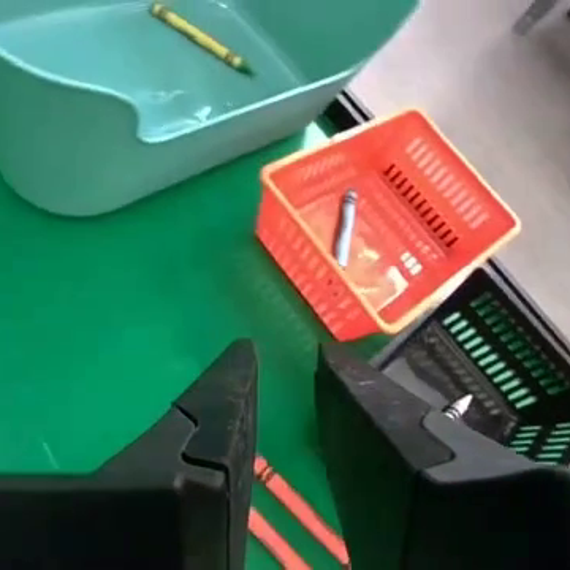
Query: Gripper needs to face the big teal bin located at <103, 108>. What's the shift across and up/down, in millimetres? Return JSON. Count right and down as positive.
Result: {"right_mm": -66, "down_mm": -48}
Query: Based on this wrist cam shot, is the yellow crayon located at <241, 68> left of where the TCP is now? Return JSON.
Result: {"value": true}
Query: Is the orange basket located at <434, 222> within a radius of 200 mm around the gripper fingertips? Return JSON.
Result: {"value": false}
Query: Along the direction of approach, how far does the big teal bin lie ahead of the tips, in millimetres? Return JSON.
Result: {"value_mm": 114}
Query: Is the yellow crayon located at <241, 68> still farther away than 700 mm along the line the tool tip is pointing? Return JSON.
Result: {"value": false}
